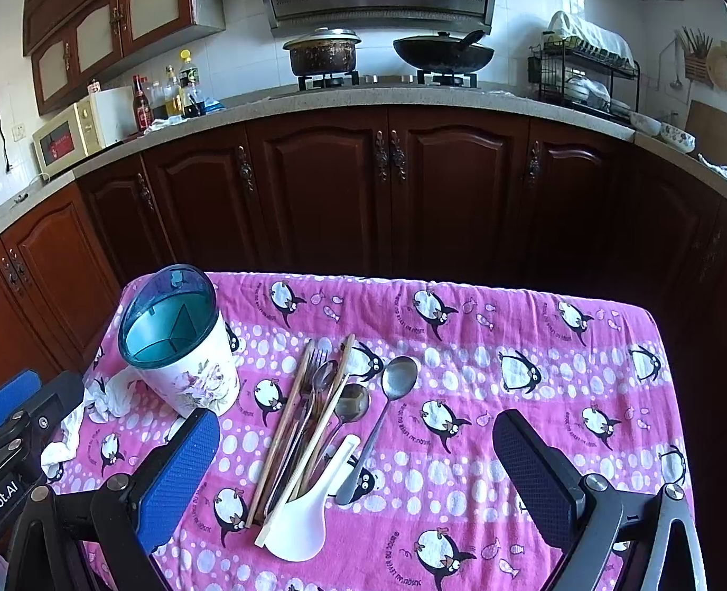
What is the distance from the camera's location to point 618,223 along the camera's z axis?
0.840m

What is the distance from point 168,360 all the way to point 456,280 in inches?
38.19

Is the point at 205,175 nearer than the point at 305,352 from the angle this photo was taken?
No

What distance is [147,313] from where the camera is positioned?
0.315 meters

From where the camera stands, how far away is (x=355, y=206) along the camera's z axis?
3.107 feet

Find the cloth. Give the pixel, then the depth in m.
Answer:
[559,367], 0.338 m

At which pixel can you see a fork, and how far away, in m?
(315,361), 0.383 m

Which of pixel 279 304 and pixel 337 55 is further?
pixel 337 55

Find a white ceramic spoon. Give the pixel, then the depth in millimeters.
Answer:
[302, 523], 228 millimeters

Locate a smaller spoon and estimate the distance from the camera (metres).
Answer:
(353,400), 0.323 metres

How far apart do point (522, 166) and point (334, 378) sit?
2.707 ft

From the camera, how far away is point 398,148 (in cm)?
83.1

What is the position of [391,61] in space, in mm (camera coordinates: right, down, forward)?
(123, -974, 1096)

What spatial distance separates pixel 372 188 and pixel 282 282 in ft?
1.882

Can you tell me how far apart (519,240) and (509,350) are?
0.724 m

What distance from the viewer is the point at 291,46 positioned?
807 mm

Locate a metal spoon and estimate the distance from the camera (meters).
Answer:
(399, 376), 0.360 meters

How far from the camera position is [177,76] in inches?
36.56

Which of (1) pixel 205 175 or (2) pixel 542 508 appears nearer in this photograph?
(2) pixel 542 508

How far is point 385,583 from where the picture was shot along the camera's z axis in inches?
7.27

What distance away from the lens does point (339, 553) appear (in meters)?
0.209

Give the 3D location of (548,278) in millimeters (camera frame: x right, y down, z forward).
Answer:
(657, -71, 1025)
